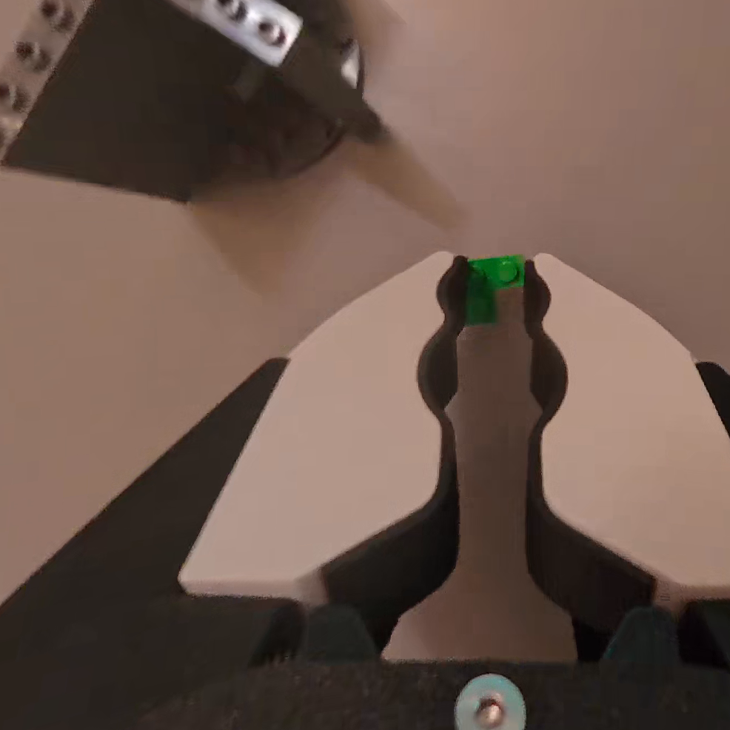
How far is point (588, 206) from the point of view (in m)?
0.146

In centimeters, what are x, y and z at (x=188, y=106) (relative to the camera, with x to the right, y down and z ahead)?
(-3.9, -6.1, 14.6)

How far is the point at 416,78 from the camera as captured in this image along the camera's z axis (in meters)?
0.153

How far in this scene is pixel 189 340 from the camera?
0.181 metres

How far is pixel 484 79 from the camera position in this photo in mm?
148

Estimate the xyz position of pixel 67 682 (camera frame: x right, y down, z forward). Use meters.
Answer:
(-0.025, 0.028, 0.065)

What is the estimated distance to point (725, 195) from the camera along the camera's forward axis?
137 mm

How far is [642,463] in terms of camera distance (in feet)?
0.239

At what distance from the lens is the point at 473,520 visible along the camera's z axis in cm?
16.8

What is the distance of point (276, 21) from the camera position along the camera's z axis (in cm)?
9.9

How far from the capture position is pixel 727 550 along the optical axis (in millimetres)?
62

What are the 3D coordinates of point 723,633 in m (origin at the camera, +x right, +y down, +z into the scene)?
(0.036, 0.027, 0.056)
